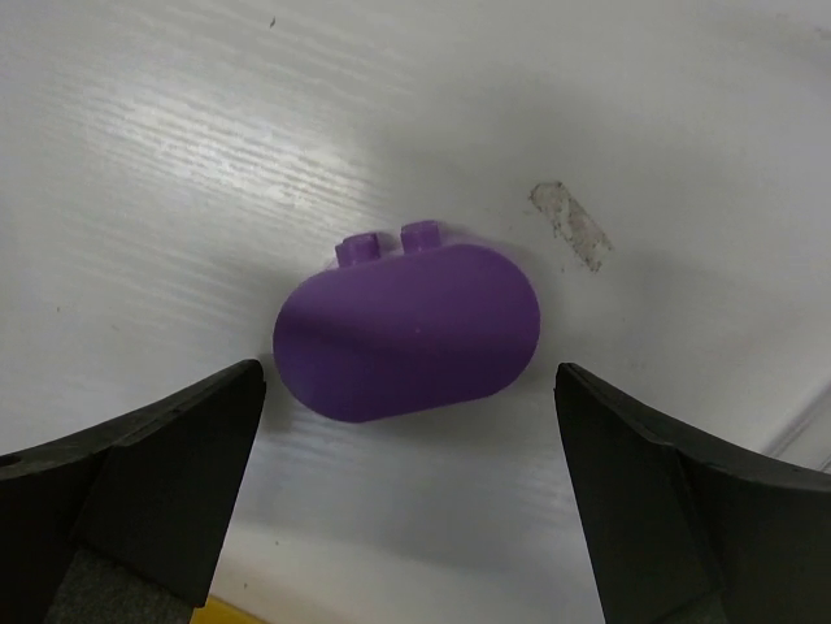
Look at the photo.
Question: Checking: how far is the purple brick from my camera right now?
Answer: 4.6 in.

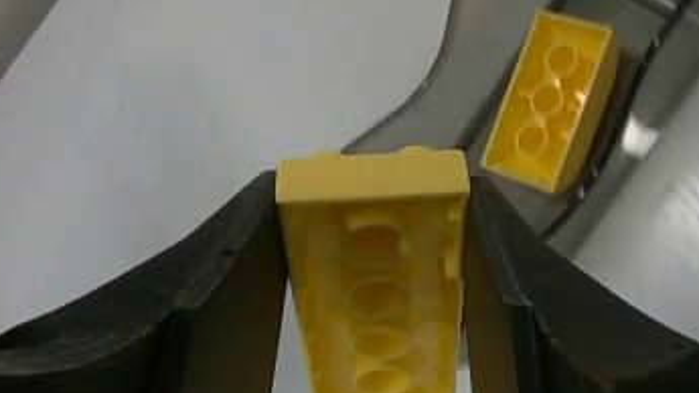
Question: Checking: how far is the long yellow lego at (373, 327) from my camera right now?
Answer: 6.0 in.

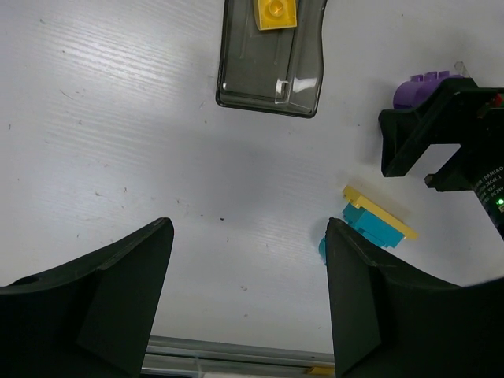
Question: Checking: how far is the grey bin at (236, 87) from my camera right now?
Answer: 11.3 in.

